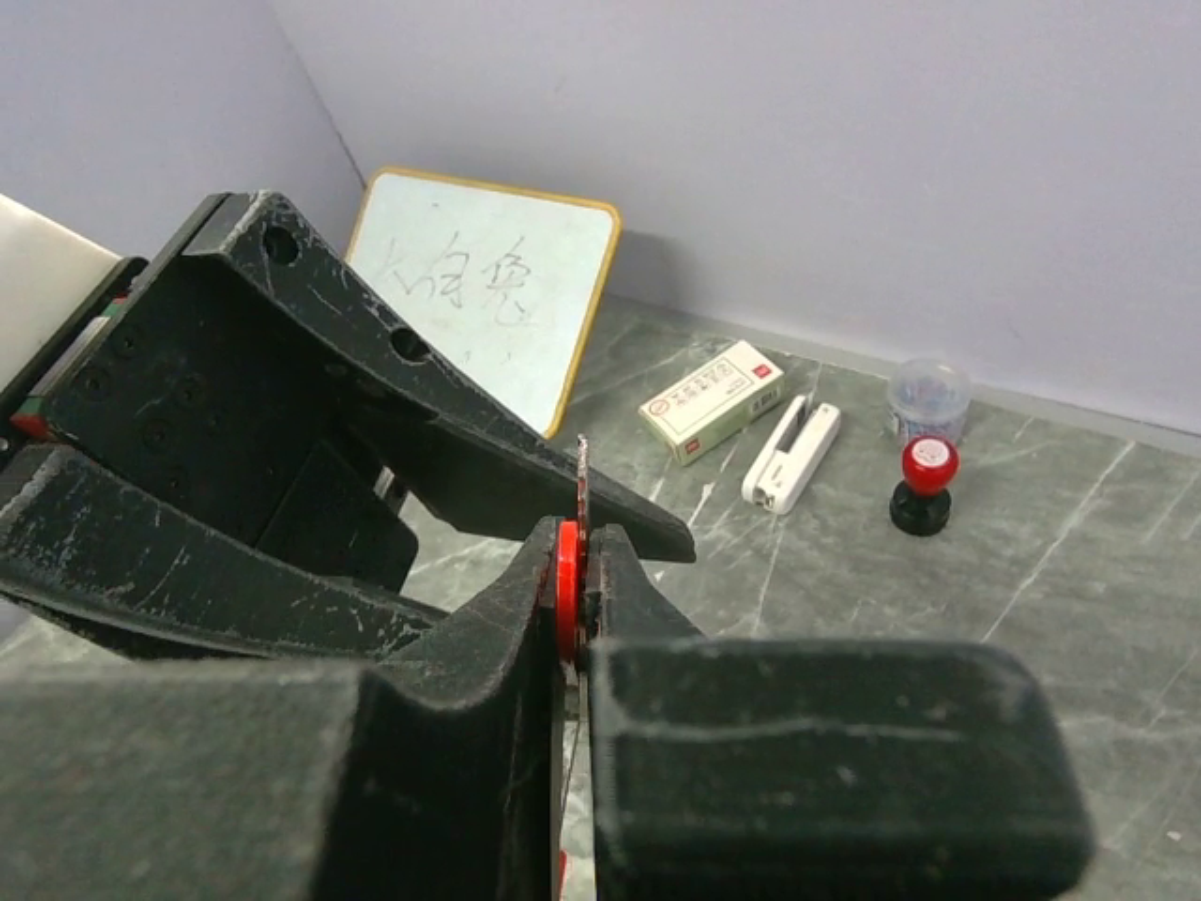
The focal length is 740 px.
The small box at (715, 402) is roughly 6 cm across.
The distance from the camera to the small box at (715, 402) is 60 cm.
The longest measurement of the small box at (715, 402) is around 11 cm.
